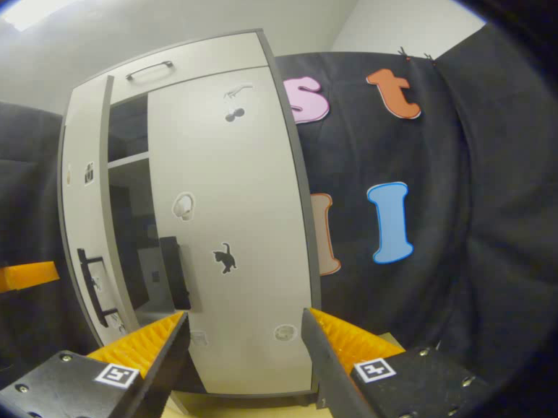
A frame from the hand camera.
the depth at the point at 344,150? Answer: I'd estimate 0.806m.
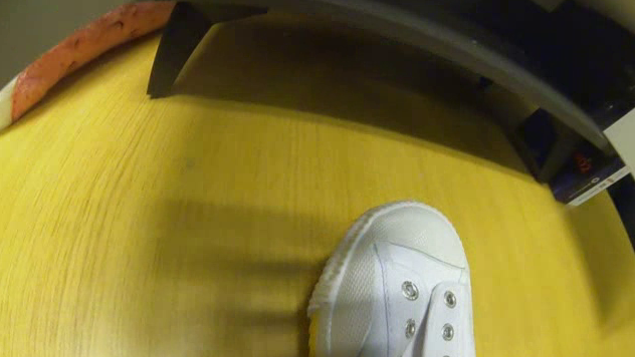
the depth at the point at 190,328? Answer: I'd estimate 0.153m.
